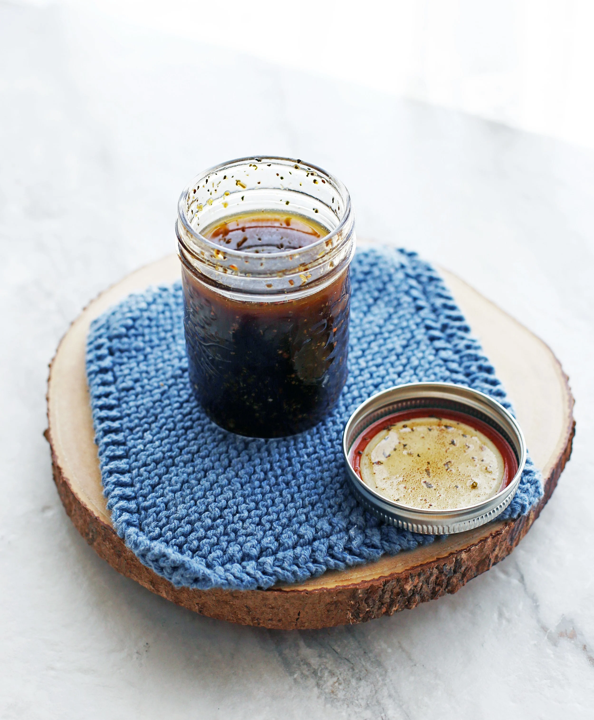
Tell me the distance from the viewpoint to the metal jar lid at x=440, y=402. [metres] It's about 0.526 m away.
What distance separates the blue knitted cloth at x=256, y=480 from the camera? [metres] Looks like 0.510 m.
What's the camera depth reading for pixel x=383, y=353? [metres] About 0.564 m.
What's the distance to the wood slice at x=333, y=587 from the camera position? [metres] It's about 0.476 m away.
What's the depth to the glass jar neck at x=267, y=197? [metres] I'd estimate 0.531 m.
